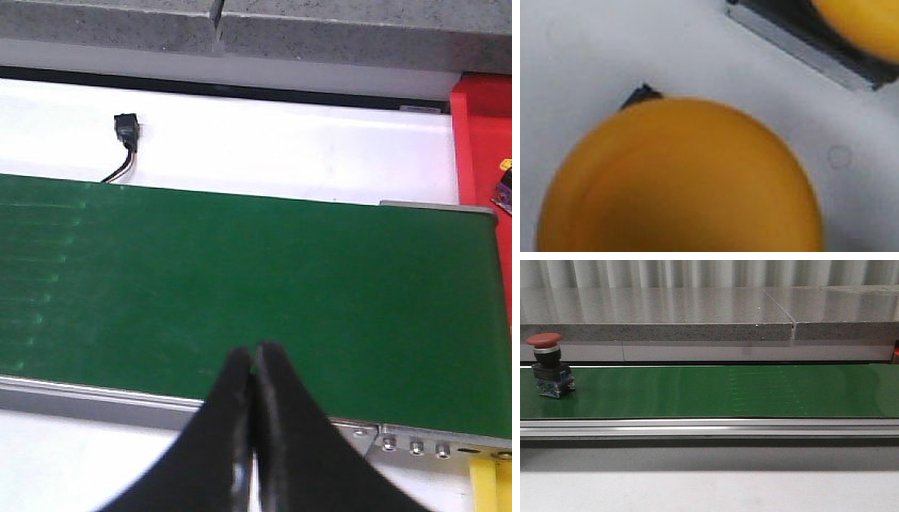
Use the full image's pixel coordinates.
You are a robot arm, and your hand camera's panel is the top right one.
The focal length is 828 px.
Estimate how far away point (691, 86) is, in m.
0.187
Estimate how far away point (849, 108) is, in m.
0.188
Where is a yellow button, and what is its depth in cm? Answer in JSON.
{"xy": [679, 246], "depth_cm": 10.8}
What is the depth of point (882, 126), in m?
0.188
